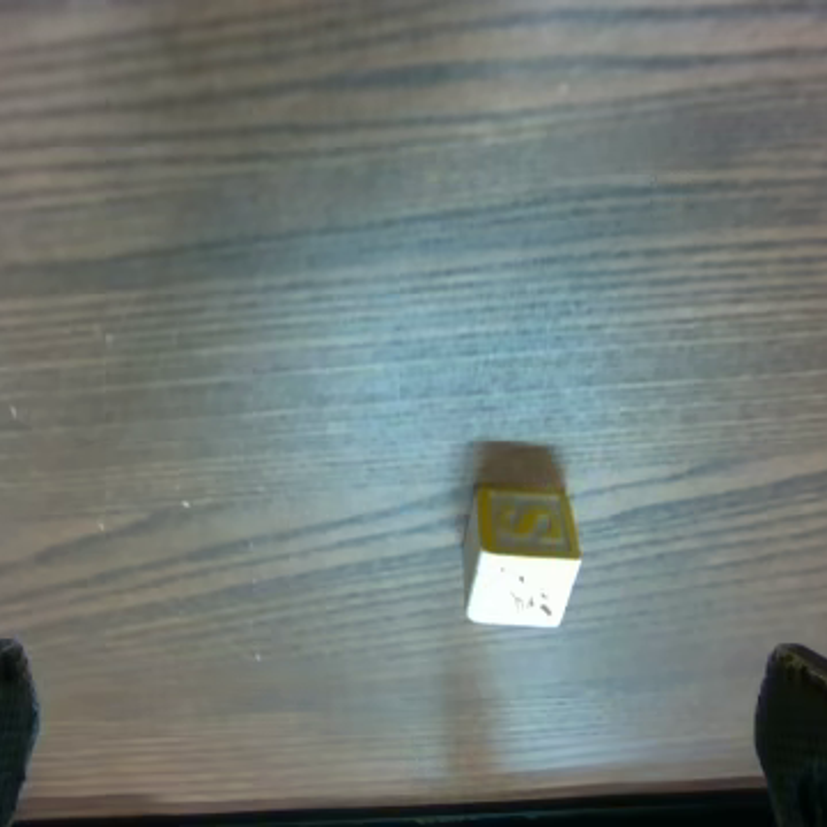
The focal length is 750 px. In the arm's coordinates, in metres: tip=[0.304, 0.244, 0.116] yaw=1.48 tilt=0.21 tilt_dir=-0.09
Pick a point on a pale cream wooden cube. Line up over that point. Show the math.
Pale cream wooden cube: at (524, 559)
Spot straight below the gripper: (395, 267)
Gap right in the picture ≈ 0.038 m
Gap up in the picture ≈ -0.077 m
Picture right, in the arm's axes = (cos(yaw), sin(yaw)) = (cos(1.48), sin(1.48)) = (0.091, 0.996)
Picture up, in the arm's axes = (-sin(yaw), cos(yaw)) = (-0.996, 0.091)
Move = gap right · picture right + gap up · picture up = 0.038 · (0.091, 0.996) + (-0.077) · (-0.996, 0.091) = (0.080, 0.031) m
Target = tip + move = (0.304, 0.244) + (0.080, 0.031) = (0.384, 0.275) m
Distance to move = √(0.080² + 0.031²) = 0.086 m
Lined up to begin with (within 0.02 m)? 0.086 ≥ 0.02, so no
